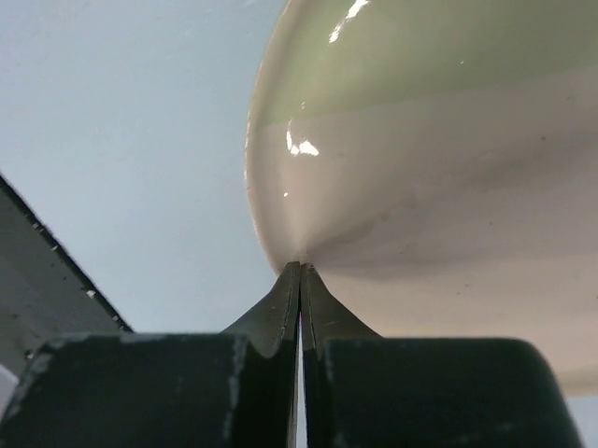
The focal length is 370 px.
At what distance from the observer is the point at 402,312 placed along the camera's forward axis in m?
0.164

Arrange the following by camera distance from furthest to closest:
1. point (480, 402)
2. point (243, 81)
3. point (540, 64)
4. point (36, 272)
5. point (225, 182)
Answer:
point (36, 272), point (225, 182), point (243, 81), point (540, 64), point (480, 402)

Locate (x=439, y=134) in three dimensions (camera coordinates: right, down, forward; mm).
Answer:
(44, -29, 117)

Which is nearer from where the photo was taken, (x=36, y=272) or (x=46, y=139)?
(x=46, y=139)

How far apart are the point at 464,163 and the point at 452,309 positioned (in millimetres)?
69

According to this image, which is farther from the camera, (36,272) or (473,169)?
(36,272)

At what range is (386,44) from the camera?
0.347ft

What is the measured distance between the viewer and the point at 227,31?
0.116 meters

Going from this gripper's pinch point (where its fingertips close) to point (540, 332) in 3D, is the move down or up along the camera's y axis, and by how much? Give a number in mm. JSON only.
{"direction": "down", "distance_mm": 31}

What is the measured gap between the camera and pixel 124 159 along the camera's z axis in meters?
0.151

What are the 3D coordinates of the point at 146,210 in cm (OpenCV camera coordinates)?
(-6.9, -0.6, 16.4)

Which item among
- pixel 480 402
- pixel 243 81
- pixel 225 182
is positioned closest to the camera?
pixel 480 402

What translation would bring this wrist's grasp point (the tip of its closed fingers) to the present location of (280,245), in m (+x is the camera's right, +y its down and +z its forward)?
(-0.007, -0.008, 0.001)

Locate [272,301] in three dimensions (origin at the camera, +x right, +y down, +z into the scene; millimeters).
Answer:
(-8, 21, 100)

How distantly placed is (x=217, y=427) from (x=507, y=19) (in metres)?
0.117

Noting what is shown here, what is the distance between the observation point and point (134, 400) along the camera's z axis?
32 mm

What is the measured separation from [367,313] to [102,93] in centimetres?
14.0

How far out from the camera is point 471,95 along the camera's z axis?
110mm

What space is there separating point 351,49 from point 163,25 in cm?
6.2

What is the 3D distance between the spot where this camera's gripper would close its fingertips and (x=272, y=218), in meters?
0.022

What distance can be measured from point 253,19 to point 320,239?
80 mm

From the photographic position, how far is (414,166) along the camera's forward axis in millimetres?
124

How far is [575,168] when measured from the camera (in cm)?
11.7

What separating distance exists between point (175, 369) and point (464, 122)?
11.2cm

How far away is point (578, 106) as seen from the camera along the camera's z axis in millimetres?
107

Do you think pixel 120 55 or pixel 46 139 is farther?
pixel 46 139

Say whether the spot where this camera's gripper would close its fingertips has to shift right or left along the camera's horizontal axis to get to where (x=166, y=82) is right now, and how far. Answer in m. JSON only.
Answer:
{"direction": "left", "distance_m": 0.046}
